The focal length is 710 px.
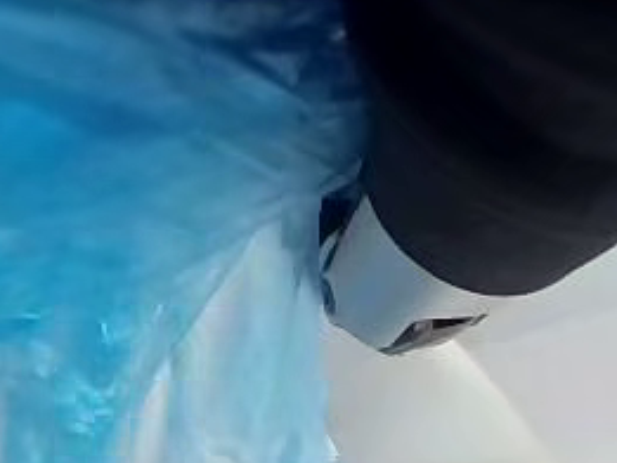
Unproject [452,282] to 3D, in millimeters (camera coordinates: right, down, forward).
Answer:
(21, 7, 104)

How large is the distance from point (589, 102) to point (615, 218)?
0.073 ft

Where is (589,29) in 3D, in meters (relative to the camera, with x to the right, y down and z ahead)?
(0.024, -0.018, 0.060)

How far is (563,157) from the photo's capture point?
7.8 centimetres

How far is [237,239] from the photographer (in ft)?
0.41

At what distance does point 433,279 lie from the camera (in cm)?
10.6

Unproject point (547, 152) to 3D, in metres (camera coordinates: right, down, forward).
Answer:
(0.027, -0.009, 0.078)

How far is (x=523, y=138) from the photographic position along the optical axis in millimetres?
77

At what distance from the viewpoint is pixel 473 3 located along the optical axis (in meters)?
0.06

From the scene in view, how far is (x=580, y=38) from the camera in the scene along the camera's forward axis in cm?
6.1

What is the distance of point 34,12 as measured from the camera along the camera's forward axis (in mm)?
97

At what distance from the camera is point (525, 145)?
78 millimetres

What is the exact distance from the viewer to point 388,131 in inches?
3.42
